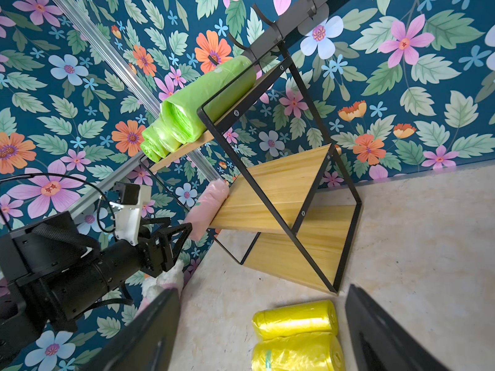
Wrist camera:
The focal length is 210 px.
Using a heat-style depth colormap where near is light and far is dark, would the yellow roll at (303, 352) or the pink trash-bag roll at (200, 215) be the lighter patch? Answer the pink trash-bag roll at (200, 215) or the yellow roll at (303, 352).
the yellow roll
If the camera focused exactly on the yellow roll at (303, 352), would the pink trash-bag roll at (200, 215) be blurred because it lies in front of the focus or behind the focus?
behind the focus
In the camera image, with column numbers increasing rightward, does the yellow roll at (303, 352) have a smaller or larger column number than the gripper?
larger
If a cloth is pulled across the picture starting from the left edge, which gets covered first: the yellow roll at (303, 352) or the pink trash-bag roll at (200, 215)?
the pink trash-bag roll
